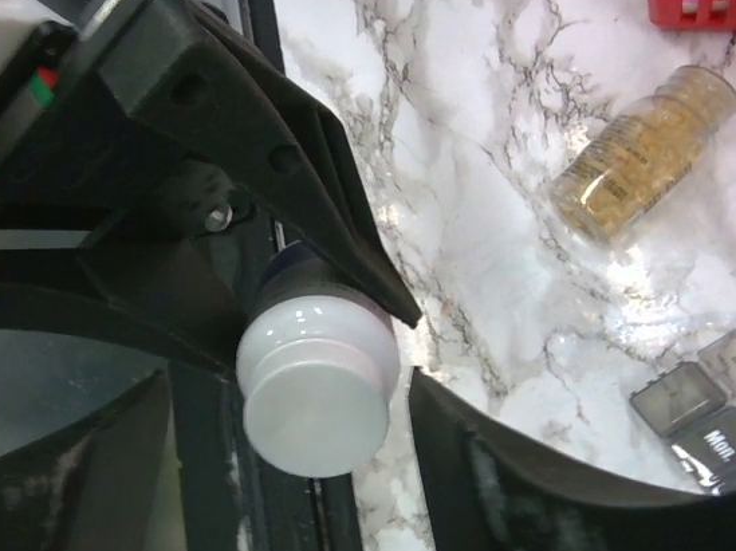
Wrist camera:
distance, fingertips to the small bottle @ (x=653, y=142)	25.4 centimetres
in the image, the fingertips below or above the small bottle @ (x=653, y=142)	below
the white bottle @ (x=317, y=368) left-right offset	right 0.8 centimetres
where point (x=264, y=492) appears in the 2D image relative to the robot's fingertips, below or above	below
